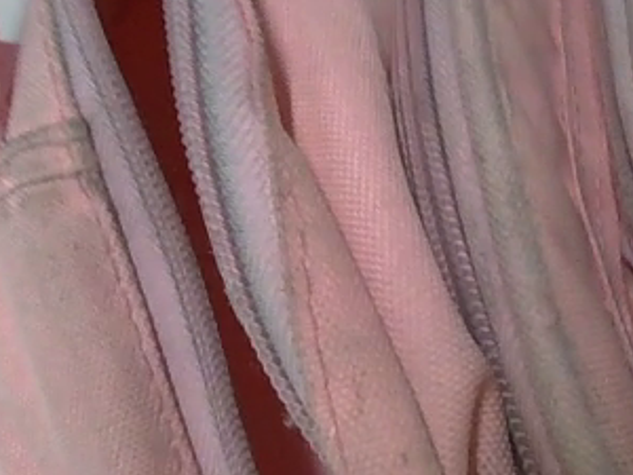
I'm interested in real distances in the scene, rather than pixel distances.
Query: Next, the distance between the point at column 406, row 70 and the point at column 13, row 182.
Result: roughly 5.6cm
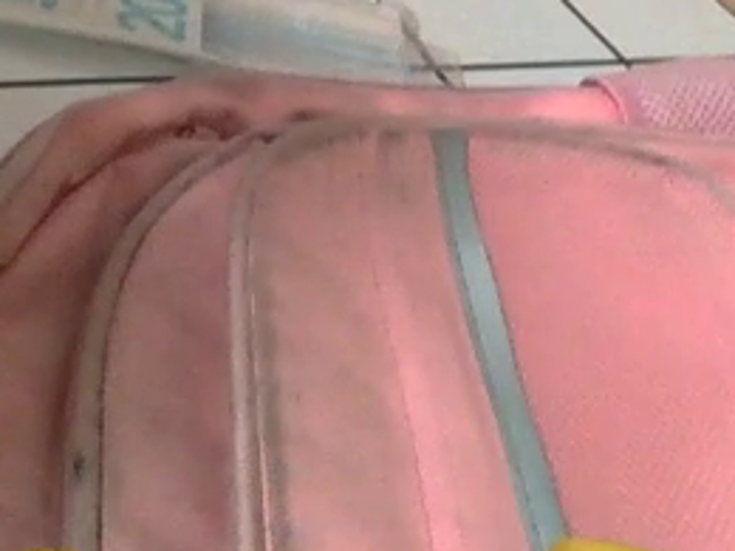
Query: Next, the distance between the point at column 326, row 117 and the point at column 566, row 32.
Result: roughly 24.9cm
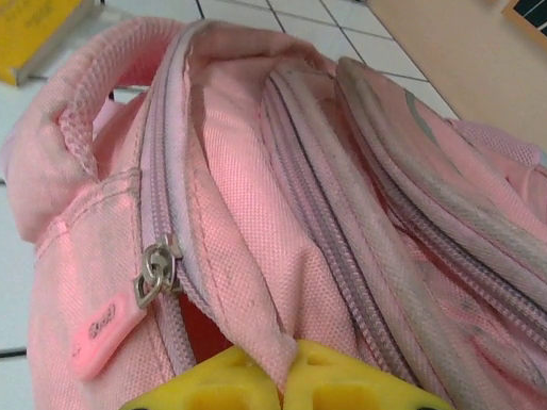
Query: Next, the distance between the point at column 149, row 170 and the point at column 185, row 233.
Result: roughly 2.5cm
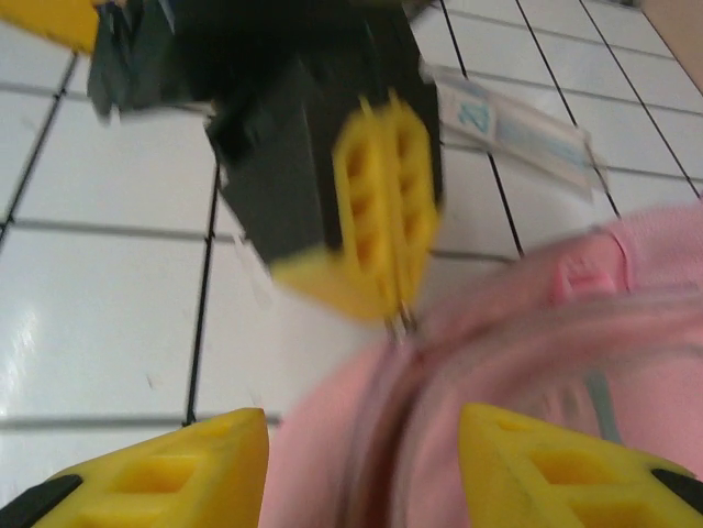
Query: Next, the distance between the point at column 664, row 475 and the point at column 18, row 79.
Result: roughly 35.9cm
